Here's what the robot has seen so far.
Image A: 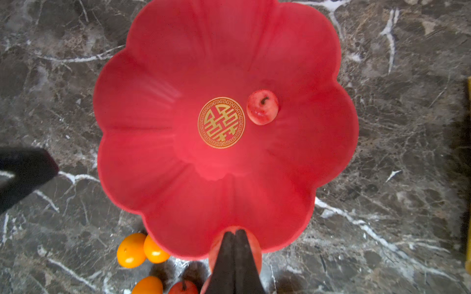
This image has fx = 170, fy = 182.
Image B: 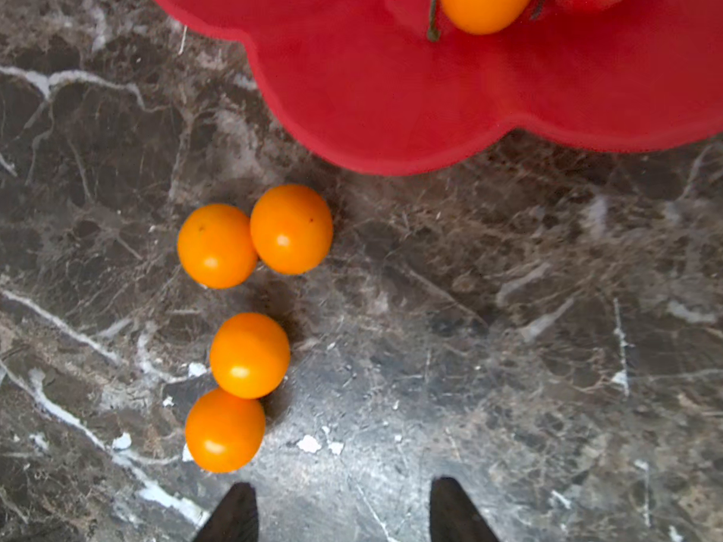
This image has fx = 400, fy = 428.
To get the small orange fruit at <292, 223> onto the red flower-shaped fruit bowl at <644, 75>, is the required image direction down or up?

Up

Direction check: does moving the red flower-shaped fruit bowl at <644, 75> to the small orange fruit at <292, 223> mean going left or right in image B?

Left

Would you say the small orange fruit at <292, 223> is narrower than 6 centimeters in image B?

Yes

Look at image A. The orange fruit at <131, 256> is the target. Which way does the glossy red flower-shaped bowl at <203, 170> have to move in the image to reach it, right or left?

Left

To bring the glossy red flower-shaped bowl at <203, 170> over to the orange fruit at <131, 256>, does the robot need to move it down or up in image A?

Down

